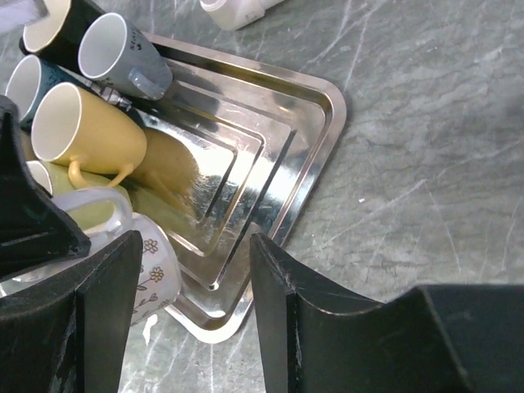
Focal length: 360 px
**If you faced the camera, which of your ears, right or left, would be farther from the mug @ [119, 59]?
(a) left
(b) right**
(a)

**Rotate the picture 90 degrees clockwise: which edge, top or bottom, is the mug now closer to?
(a) bottom
(b) top**
(b)

